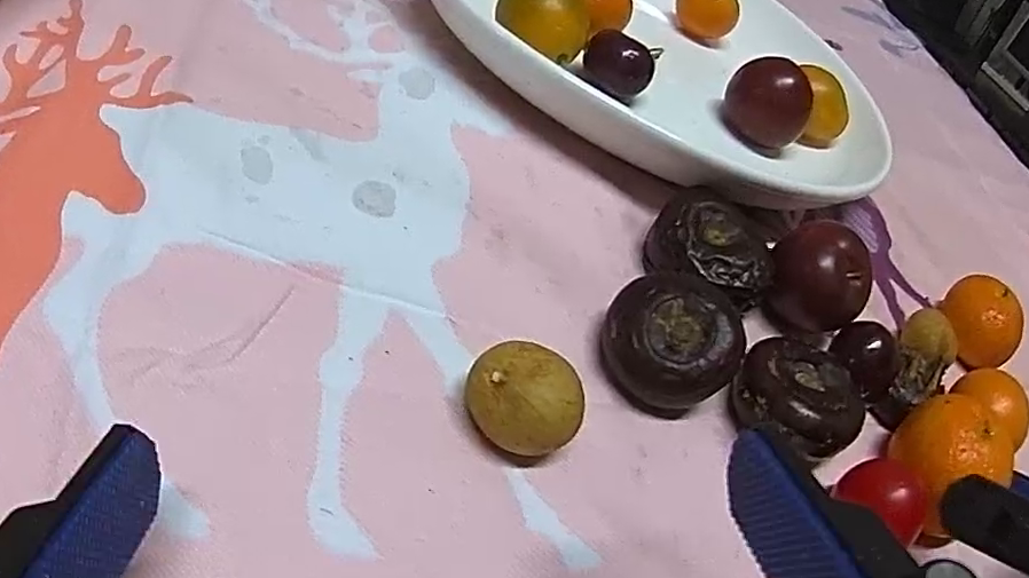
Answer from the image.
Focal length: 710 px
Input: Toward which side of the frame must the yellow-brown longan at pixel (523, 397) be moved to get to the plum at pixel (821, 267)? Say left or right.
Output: Right.
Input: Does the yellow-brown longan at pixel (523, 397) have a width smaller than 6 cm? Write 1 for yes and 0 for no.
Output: 1
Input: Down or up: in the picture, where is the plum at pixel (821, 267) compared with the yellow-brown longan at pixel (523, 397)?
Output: Up.
